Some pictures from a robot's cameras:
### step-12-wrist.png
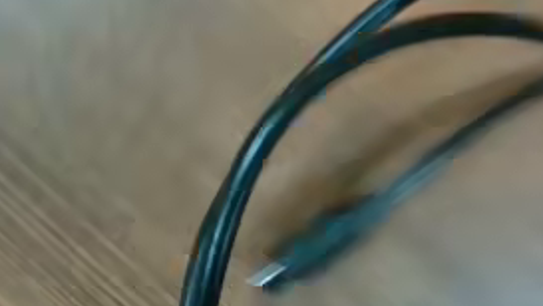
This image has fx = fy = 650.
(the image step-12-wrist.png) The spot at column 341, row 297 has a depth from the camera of 0.141m.
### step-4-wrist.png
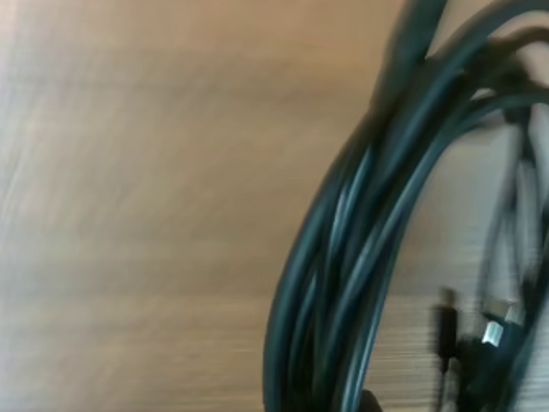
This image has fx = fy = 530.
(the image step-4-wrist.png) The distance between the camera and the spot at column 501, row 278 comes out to 0.189m.
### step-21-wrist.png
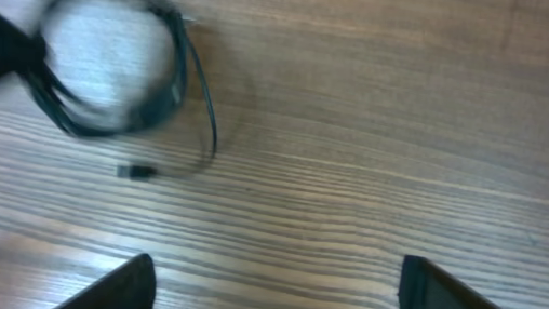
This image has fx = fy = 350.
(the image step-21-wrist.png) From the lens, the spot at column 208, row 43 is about 0.335m away.
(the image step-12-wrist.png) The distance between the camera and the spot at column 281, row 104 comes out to 0.133m.
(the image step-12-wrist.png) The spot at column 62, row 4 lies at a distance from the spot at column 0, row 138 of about 0.031m.
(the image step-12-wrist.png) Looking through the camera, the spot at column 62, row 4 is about 0.127m away.
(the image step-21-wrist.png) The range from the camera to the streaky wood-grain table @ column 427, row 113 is 0.317m.
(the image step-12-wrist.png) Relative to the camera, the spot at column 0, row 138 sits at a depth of 0.131m.
